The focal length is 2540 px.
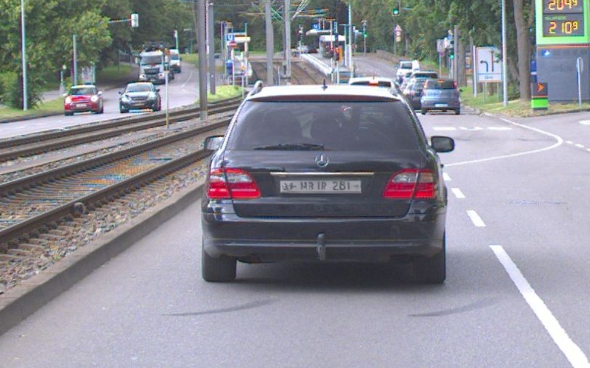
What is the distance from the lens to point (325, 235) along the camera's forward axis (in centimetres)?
1718

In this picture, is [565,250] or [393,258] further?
[565,250]

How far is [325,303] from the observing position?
57.1 feet

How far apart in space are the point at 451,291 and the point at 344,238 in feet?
4.16

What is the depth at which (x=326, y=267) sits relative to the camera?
1733cm

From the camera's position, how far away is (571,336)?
15.2 metres

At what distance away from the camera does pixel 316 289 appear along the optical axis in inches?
731

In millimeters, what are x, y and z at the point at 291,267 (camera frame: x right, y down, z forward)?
(-20, 570, 17396)

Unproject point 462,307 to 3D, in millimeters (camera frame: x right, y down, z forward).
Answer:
(1133, 830, 17135)

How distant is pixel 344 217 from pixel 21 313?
2871 millimetres

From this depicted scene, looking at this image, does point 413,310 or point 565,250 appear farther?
point 565,250

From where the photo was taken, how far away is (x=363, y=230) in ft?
56.6

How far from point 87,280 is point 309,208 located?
1.81 metres

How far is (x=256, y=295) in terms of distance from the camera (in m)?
18.0

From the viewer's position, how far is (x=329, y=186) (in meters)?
17.2

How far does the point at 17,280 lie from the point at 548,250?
6.21m

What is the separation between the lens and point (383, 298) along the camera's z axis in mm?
17855

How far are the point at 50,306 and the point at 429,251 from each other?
2695 millimetres

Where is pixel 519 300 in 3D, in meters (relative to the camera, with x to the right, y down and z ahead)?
(1.57, 0.81, 17.74)

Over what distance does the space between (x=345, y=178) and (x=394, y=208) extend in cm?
39
